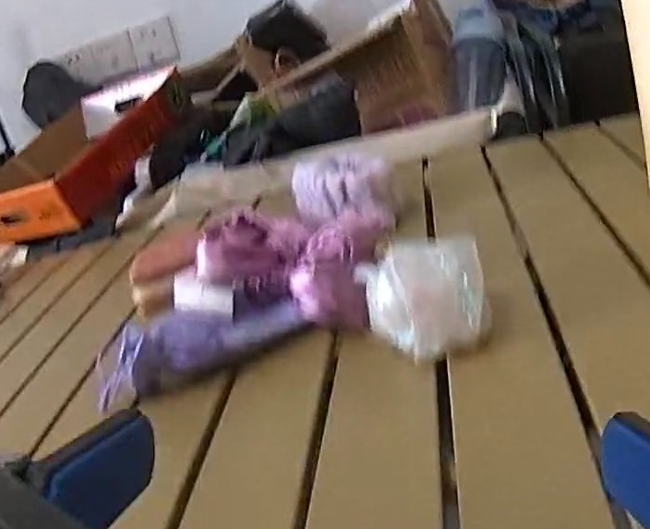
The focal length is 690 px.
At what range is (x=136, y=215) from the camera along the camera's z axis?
0.816 m

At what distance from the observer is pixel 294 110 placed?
0.778m

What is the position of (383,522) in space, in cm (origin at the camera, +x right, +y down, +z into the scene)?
(2.1, 9.8, 25.0)

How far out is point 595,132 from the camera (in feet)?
2.054

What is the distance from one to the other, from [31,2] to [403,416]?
1.292 m

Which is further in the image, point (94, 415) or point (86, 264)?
point (86, 264)

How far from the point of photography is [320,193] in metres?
0.539

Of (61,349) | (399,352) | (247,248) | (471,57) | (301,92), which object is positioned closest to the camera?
(399,352)

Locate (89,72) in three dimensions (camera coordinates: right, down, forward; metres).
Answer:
(-0.482, -0.382, 1.294)

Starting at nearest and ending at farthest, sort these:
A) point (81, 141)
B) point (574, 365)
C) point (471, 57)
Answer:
point (574, 365), point (471, 57), point (81, 141)

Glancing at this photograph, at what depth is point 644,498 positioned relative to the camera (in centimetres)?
10.6

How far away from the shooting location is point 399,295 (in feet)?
1.075

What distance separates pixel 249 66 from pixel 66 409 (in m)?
0.676

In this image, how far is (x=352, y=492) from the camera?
0.893 feet

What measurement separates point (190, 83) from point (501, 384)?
998mm

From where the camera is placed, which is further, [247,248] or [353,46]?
[353,46]

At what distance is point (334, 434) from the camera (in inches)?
12.39

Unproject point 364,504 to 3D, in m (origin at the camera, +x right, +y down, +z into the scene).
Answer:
(0.015, 0.096, 0.263)

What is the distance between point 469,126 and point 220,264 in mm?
402

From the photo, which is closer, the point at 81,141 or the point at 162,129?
the point at 162,129

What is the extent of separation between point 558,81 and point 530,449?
1.628 feet

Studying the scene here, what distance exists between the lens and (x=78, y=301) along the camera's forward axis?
0.612 m

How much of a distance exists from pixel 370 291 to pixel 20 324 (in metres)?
0.412
